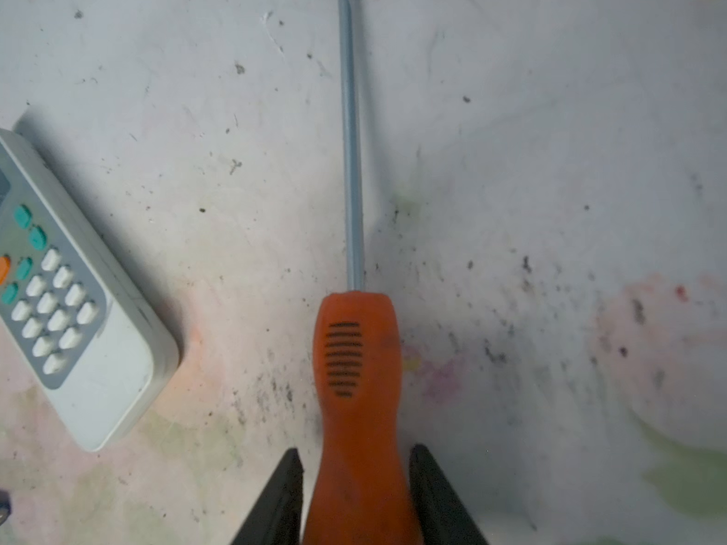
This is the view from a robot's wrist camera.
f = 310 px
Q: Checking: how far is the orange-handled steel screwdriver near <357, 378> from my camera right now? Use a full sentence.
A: The camera is separated from the orange-handled steel screwdriver near <357, 378> by 8 cm.
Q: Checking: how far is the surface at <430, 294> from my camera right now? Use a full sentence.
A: The camera is separated from the surface at <430, 294> by 9 cm.
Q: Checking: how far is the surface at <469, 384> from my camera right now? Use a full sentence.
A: The camera is separated from the surface at <469, 384> by 9 cm.
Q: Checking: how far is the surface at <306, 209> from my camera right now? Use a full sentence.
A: The camera is separated from the surface at <306, 209> by 11 cm.
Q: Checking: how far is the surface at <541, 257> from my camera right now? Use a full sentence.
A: The camera is separated from the surface at <541, 257> by 9 cm.
